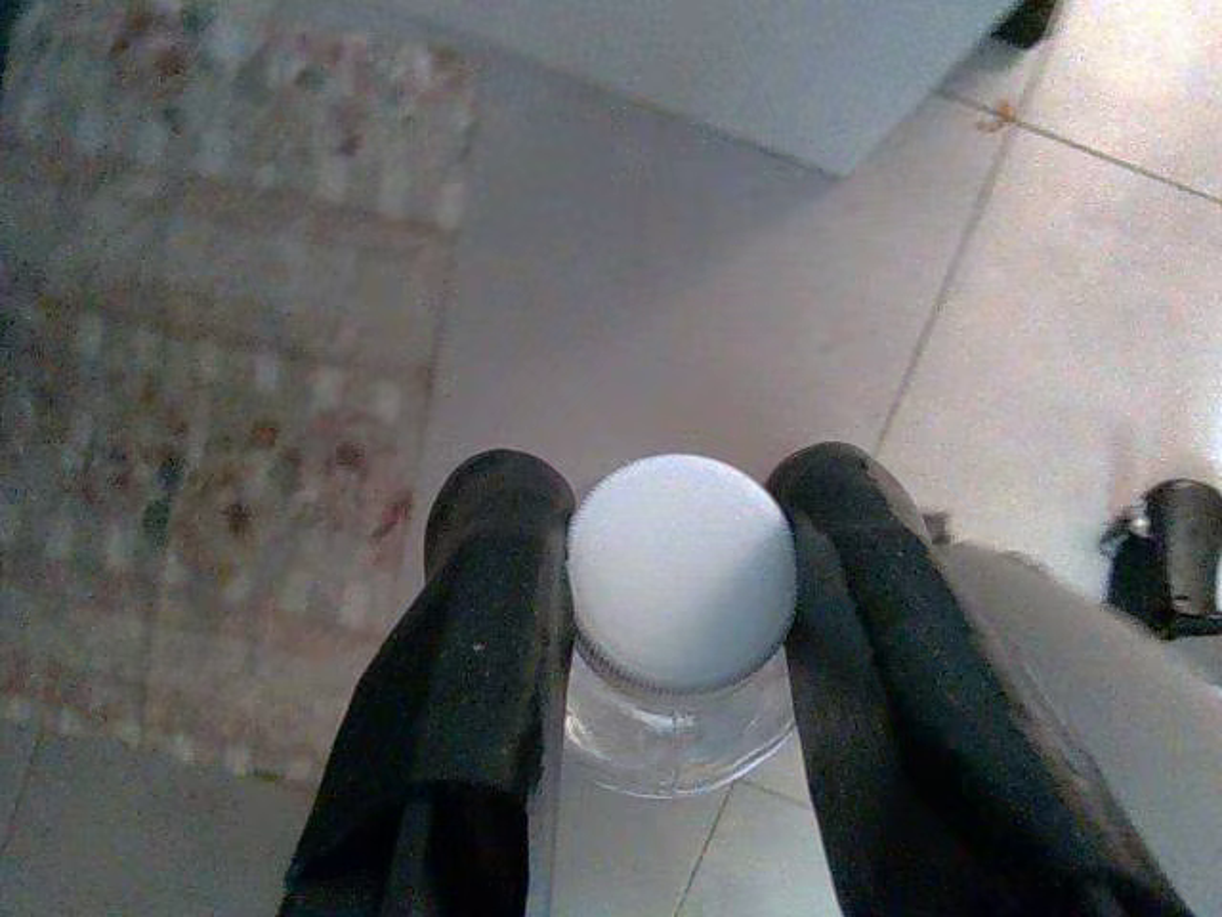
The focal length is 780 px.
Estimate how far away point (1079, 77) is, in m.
0.618
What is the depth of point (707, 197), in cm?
62.9
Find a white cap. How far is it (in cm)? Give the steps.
Pixel: (680, 545)
Edge pixels: (681, 455), (681, 690)
Size in pixels = 690 - 455 = 235 px
Actual size ≈ 2.6 cm
Depth = focal length · actual size / size in pixels = 780 · 2.6 / 235 = 8.6 cm
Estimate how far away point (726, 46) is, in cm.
47.7
